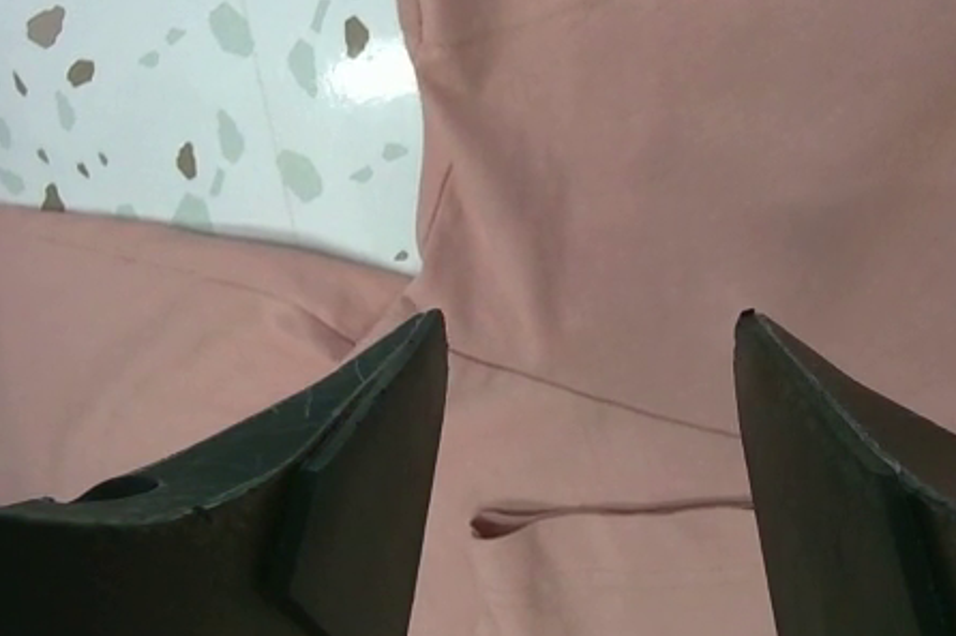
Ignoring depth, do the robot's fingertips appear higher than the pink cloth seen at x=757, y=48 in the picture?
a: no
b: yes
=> a
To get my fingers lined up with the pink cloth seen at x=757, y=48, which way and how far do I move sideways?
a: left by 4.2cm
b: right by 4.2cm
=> b
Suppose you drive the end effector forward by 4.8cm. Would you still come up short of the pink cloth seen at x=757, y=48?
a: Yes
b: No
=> a
